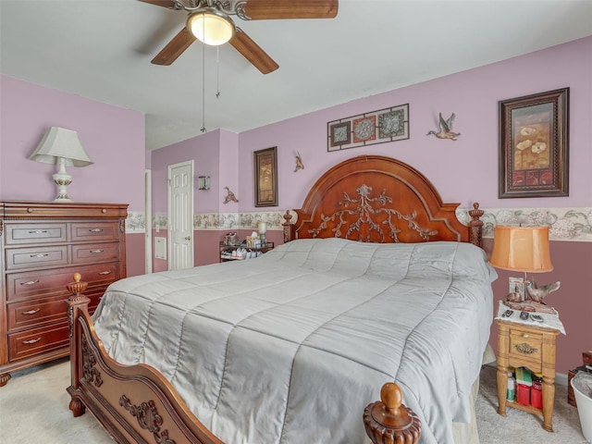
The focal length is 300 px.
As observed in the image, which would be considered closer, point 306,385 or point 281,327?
point 306,385

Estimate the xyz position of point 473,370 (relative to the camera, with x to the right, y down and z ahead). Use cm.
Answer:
(81, 68, 135)

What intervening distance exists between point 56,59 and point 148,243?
3.39m

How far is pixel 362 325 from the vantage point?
1130 mm

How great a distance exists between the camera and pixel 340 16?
191cm

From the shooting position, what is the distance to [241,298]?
1542 millimetres

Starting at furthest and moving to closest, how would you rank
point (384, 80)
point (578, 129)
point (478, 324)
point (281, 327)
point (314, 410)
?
point (384, 80)
point (578, 129)
point (478, 324)
point (281, 327)
point (314, 410)

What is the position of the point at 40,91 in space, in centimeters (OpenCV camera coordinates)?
(-249, -127, 288)

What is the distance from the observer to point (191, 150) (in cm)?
467

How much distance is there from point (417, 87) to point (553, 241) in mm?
1741

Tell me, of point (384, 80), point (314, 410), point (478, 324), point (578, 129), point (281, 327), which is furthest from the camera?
point (384, 80)

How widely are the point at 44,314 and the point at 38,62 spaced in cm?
208

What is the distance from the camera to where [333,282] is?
6.53 ft

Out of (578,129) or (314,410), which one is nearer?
(314,410)

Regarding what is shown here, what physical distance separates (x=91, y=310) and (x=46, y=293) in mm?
435

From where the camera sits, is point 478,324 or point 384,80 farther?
point 384,80

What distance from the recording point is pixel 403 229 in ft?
9.25

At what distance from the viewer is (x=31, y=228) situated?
2.38m

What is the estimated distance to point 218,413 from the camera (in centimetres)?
110

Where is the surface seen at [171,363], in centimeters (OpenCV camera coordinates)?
(-56, 64, 134)

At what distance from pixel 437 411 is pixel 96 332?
1827mm

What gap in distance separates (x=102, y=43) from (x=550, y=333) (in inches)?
140

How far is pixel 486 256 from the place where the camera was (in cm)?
236
